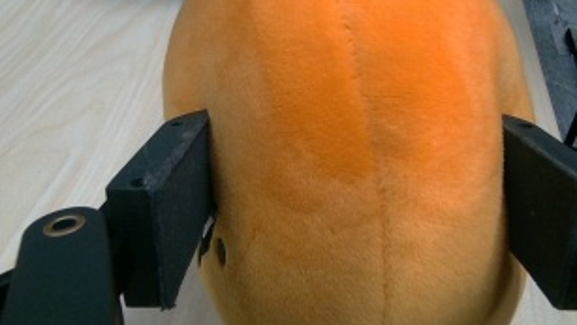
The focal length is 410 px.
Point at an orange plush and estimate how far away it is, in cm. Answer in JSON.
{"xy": [343, 53], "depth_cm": 7.2}
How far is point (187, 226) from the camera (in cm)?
7.4
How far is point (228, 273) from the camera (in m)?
0.08
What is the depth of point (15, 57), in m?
0.22
